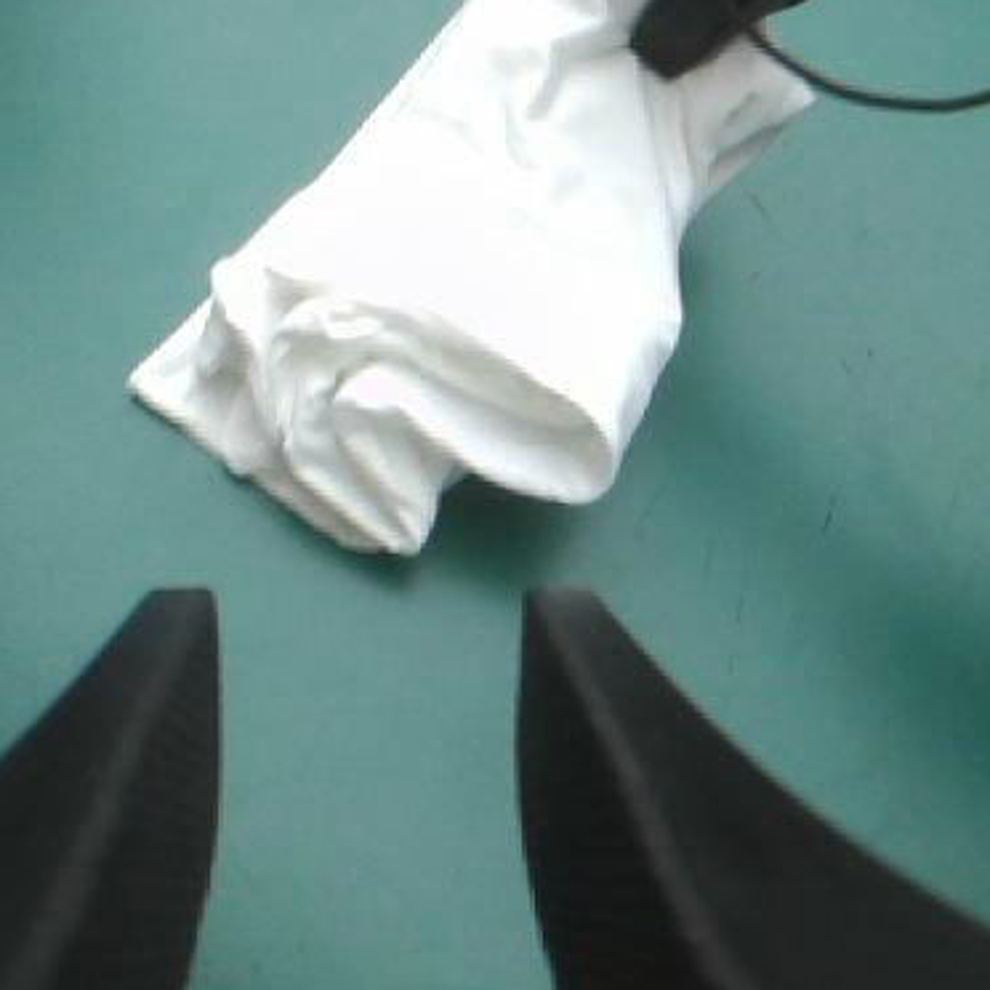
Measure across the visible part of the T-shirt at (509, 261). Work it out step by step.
Real size ≈ 20.7 cm
Edge pixels: (297, 512), (663, 80)
Size in pixels = √((663 - 297)² + (512 - 80)²) = 566 px
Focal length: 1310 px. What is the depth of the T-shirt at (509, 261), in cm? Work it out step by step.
Distance = focal length · real size / size in pixels = 1310 · 20.7 / 566 = 47.9 cm
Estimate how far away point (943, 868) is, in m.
0.44
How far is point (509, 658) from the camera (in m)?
0.47
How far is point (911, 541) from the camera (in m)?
0.50
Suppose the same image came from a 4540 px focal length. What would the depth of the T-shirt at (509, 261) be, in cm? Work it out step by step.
Distance = focal length · real size / size in pixels = 4540 · 20.7 / 566 = 166.0 cm
